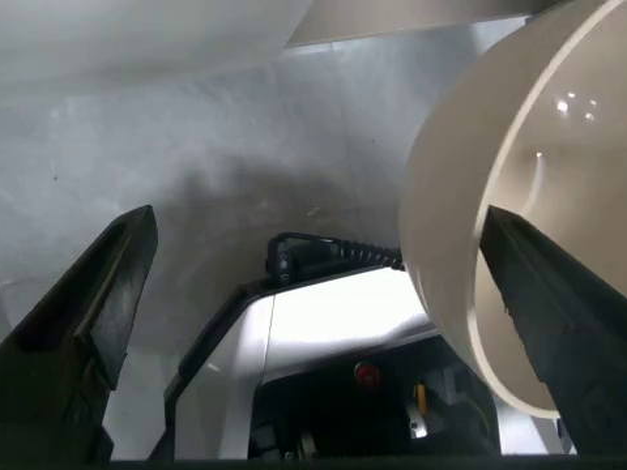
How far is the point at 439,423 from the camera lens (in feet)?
1.734

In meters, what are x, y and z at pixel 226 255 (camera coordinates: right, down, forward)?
(-0.140, 0.033, 0.676)

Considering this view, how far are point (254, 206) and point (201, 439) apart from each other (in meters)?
0.350

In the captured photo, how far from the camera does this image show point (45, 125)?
561 millimetres

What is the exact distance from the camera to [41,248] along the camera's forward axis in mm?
591

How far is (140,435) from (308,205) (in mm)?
488

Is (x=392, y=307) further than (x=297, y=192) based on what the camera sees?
No

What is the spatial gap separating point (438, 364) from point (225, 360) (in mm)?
254

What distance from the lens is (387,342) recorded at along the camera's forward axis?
0.488m

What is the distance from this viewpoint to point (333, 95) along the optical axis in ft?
2.218

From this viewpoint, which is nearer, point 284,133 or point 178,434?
point 178,434

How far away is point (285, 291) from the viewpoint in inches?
17.44

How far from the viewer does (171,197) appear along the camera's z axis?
0.633 metres

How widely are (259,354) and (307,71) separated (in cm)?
43.6

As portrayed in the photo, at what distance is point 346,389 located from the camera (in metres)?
0.486

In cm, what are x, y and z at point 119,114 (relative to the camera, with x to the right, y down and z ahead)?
(-27.5, -17.1, 58.7)

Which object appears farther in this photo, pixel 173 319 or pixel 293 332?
pixel 173 319

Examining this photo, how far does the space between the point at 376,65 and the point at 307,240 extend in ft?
1.161

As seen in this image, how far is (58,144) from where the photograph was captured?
57.1cm

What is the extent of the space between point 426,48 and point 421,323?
46.2cm

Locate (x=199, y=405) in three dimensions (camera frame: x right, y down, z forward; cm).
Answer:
(-12.3, 18.3, 44.4)
